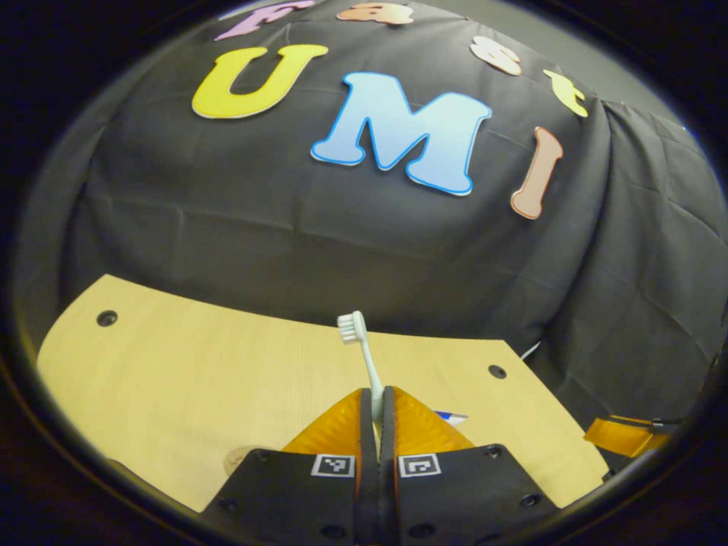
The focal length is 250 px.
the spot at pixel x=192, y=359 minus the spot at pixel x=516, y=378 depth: -15.7 centimeters
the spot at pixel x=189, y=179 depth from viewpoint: 49.1 centimeters
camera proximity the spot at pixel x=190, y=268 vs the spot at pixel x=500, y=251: The spot at pixel x=190, y=268
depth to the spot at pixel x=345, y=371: 43.9 centimeters
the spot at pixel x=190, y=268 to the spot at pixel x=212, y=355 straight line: 34.8 centimeters
